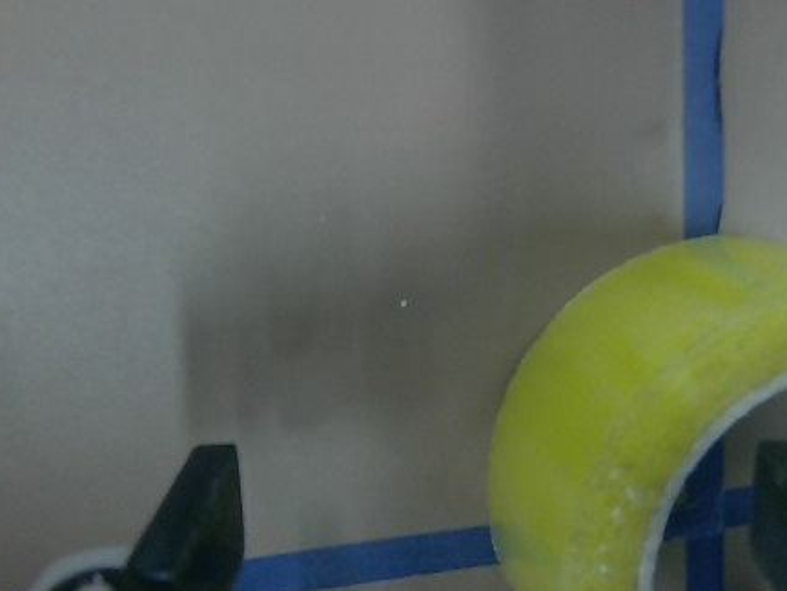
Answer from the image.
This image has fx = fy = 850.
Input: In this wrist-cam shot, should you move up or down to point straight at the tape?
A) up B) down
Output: A) up
